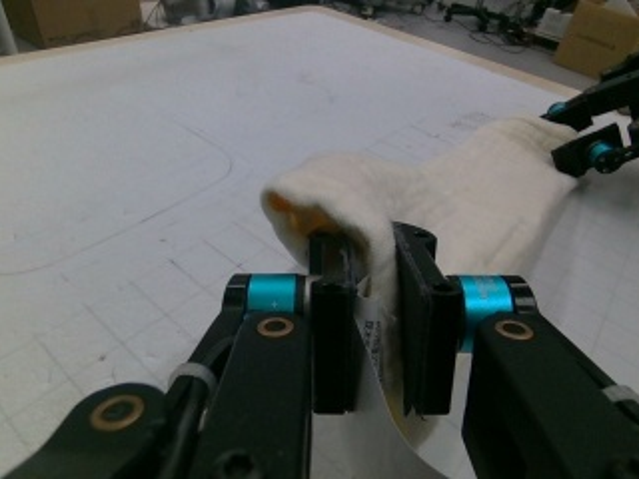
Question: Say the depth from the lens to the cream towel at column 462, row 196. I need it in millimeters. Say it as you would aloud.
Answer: two hundred thirty millimetres

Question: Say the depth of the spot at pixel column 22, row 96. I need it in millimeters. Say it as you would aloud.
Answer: three hundred millimetres

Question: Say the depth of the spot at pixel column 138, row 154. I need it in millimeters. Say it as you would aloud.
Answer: two hundred sixty millimetres

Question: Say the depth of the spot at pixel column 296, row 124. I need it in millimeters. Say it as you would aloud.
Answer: three hundred thirteen millimetres

